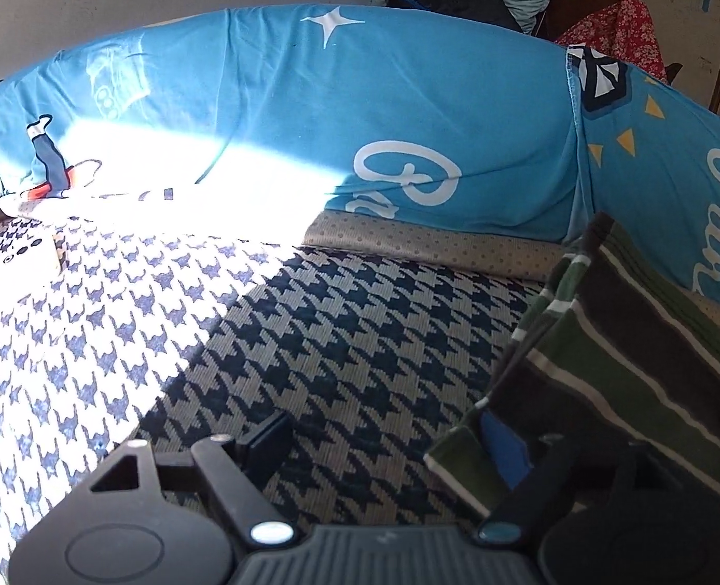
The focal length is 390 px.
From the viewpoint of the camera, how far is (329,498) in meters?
0.138

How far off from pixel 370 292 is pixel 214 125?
0.618 ft

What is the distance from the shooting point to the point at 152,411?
0.524 feet

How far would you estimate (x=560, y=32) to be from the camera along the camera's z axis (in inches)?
32.03

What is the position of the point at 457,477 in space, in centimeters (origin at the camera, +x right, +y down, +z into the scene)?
(3.3, 6.2, 11.7)

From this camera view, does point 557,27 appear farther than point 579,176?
Yes

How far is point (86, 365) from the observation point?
0.565 ft

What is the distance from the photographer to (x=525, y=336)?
157 millimetres

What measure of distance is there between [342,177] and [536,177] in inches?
5.56

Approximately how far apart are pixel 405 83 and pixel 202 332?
211 millimetres

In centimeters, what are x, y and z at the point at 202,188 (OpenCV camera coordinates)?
(-12.9, -8.6, 29.0)

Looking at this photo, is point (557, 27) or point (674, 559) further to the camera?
point (557, 27)

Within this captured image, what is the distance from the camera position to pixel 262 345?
0.195 metres

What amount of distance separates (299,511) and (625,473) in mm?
117

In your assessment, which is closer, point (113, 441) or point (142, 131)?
point (113, 441)

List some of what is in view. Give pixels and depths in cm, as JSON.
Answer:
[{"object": "houndstooth mat", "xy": [336, 344], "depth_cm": 19.8}]

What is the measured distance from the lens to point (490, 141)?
0.817ft

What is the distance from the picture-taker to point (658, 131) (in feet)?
0.708
